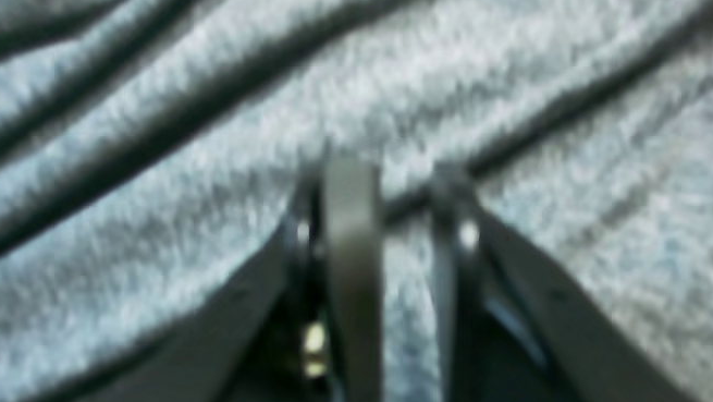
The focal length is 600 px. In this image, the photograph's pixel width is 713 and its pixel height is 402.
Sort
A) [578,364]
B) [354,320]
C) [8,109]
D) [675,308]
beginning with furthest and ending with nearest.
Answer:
[8,109]
[675,308]
[354,320]
[578,364]

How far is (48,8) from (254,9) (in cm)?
6.6

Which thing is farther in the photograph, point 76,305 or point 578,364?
point 76,305

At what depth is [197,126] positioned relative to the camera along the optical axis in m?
0.17

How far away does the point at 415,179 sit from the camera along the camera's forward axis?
0.14 meters

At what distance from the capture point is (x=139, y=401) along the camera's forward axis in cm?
6.5

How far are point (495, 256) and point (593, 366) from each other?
0.087ft

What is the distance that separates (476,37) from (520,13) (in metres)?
0.01

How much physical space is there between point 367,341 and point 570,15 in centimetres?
11.7

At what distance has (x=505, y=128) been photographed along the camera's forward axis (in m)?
0.15

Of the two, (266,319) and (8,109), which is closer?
(266,319)

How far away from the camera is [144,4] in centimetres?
18.7

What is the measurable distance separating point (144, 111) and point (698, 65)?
14.9 cm

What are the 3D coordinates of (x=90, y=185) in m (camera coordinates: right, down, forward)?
(-0.071, -0.004, 0.169)

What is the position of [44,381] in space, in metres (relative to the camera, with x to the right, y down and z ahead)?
(-0.072, 0.042, 0.142)

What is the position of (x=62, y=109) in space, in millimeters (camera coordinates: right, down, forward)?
(-86, -26, 185)

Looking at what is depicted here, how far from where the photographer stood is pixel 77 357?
5.64 inches

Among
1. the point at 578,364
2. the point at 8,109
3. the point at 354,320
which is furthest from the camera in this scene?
the point at 8,109

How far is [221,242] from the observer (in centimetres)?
15.1

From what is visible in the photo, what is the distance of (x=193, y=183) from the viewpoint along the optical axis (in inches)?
6.10

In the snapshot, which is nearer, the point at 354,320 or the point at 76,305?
the point at 354,320

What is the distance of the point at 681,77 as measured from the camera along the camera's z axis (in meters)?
0.15

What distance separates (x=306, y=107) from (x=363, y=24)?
3.3 cm
